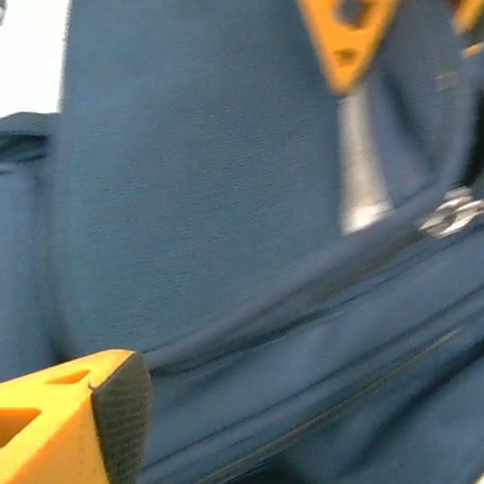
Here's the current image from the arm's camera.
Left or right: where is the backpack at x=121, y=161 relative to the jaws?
left

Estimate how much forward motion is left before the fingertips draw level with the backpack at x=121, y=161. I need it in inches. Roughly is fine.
4 inches

